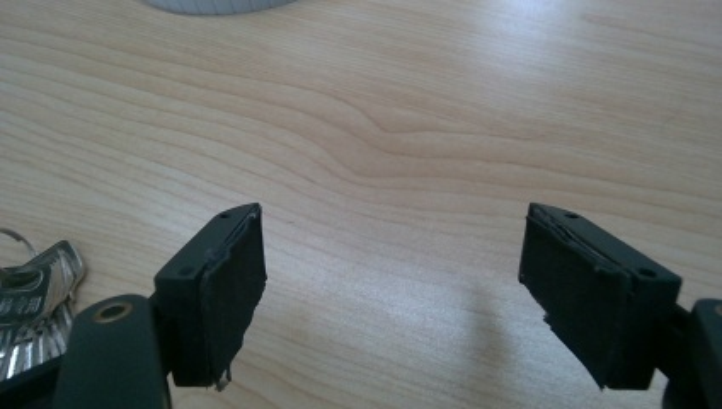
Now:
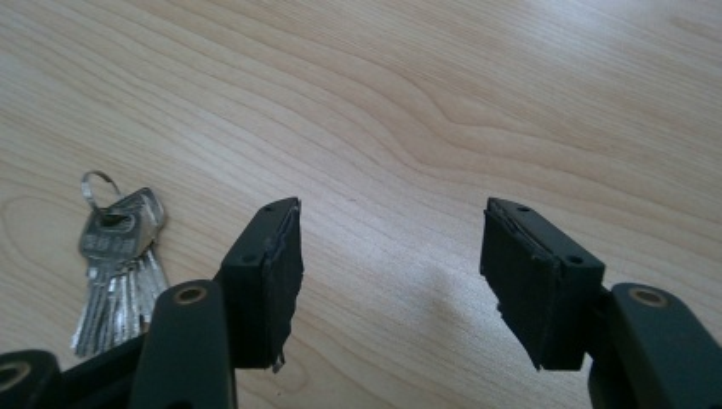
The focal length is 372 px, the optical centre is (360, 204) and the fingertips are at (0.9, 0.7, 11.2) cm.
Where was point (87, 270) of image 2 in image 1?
out of view
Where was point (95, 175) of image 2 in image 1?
[4, 235]
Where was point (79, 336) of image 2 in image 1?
out of view
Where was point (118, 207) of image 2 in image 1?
[28, 265]
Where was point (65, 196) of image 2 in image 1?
out of view
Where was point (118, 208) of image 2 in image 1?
[27, 266]
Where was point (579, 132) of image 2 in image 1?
[515, 123]
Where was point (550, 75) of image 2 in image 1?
[478, 77]
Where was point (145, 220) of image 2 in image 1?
[57, 274]
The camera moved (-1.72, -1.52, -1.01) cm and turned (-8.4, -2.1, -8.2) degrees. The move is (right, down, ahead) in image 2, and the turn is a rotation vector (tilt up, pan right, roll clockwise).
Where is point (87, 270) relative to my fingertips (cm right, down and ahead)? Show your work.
Match in image 1: out of view, so can't triangulate
Estimated depth ≈ 13.2 cm
Right of the camera = (x − centre x) × depth ÷ focal length = (87 − 360) × 13.2 ÷ 372 = -9.7 cm
Down from the camera = (y − centre y) × depth ÷ focal length = (270 − 204) × 13.2 ÷ 372 = 2.3 cm
From the fingertips = (right, down, depth) − fingertips = (-9.7, 2.3, 13.2) − (0.9, 0.7, 11.2) = (-10.6, 1.6, 2.0) cm
Between the fingers? no
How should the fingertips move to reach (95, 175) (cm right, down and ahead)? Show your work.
Match in image 1: (4, 235)
Lens distortion: small
Without the rotation = (4, 235) rotated by (8.4, 2.1, 8.2) degrees = (29, 132)
Disparity in x = 29 − 95 = -66 px
Pixels from centre = 29 − 360 = -331 px
Depth = (focal length × move right − pixels from centre × move ahead) ÷ disparity = (372 × (-1.72) − (-331) × (-1.01)) ÷ (-66) = (-639.84 − 334.31) ÷ (-66) = -974.15 ÷ (-66) = 14.8 cm
Right of the camera ≈ -10.7 cm
Down from the camera ≈ -1.1 cm
From the fingertips = (right, down, depth) − fingertips = (-10.7, -1.1, 14.8) − (0.9, 0.7, 11.2) = (-11.6, -1.8, 3.6) cm
Between the fingers? no
